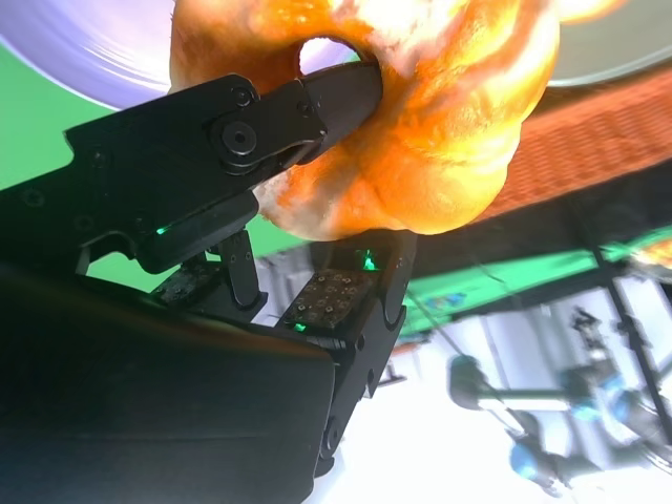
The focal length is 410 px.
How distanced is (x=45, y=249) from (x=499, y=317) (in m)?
1.85

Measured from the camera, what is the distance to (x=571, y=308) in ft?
4.43

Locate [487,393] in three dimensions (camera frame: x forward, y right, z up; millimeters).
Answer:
(1332, 481, -468)

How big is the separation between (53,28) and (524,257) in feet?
2.74

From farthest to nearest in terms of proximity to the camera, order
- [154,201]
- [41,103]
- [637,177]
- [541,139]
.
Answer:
[637,177], [541,139], [41,103], [154,201]

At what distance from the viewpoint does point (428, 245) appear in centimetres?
88.9

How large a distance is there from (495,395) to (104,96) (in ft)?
4.50

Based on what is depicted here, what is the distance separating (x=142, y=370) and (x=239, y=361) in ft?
0.05

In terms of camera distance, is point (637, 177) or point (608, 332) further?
point (608, 332)

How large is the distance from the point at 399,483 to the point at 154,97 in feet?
5.83

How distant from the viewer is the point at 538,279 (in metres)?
0.96

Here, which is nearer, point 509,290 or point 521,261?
point 521,261

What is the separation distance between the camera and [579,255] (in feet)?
2.79

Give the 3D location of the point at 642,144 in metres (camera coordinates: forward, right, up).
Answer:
(0.416, 0.311, 0.110)

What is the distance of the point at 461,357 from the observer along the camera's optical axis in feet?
4.80

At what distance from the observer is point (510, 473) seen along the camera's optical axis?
158.8 cm

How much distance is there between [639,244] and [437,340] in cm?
102.8

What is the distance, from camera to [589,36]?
236 millimetres

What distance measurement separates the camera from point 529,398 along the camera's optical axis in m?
1.27

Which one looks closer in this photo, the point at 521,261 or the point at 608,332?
the point at 521,261

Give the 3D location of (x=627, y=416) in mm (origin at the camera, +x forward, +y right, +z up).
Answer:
(1373, 975, -564)

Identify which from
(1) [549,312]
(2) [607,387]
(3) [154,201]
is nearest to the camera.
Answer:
(3) [154,201]

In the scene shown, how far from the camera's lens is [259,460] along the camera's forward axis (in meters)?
0.07
